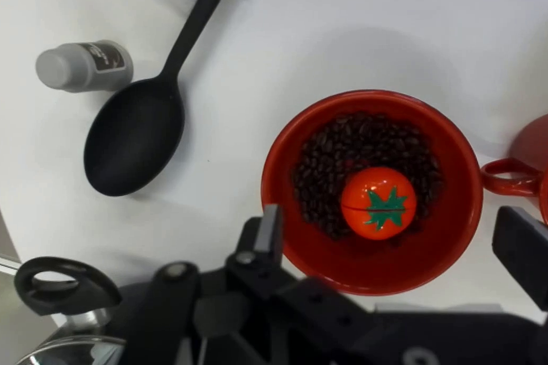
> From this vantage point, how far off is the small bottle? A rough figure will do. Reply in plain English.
Roughly 32 centimeters.
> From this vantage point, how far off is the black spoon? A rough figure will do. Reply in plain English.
Roughly 34 centimeters.
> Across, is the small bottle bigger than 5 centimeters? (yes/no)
no
